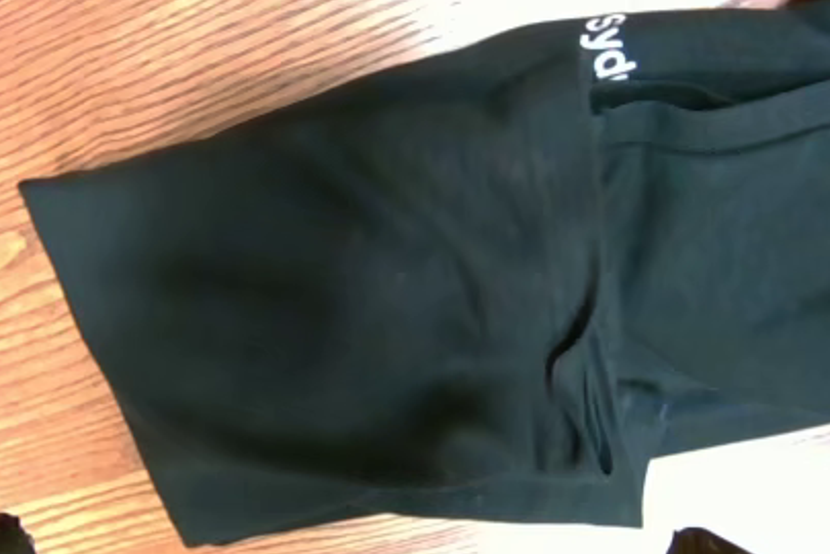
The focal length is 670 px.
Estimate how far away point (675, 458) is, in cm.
28.5
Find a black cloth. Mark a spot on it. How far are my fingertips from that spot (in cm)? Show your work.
Where the fingertips would meet: pixel (341, 551), depth ≈ 9.5 cm
Black cloth: pixel (603, 245), depth ≈ 24.2 cm
Forward = object depth - fingertip depth = 24.2 - 9.5 = 14.7 cm
Right of the fingertips ≈ 9.4 cm
Down from the fingertips ≈ -5.9 cm
Distance = √(forward² + right² + down²) = √(14.7² + 9.4² + (-5.9)²) = 18.4 cm
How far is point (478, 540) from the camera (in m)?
0.31
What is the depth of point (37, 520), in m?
0.33
